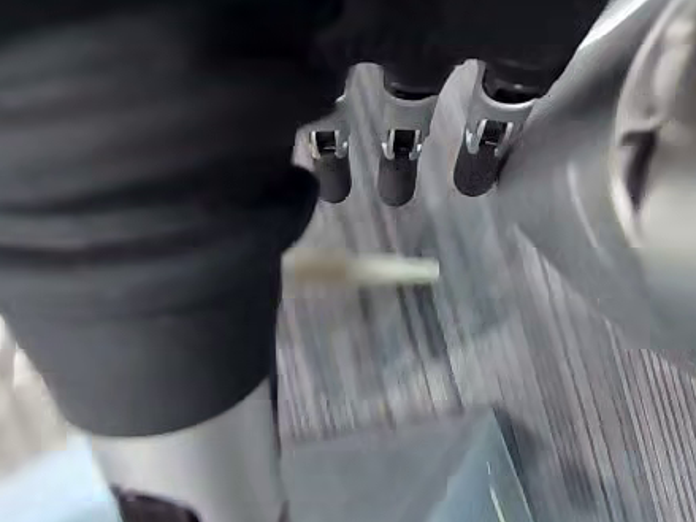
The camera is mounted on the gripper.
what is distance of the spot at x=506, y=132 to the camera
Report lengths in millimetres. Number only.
143
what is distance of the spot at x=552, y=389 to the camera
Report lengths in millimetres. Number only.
573
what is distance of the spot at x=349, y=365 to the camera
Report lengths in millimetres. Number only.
686
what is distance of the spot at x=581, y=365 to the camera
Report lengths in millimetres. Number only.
559
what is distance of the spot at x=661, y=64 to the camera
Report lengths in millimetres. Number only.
95
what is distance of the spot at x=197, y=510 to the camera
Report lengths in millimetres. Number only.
70
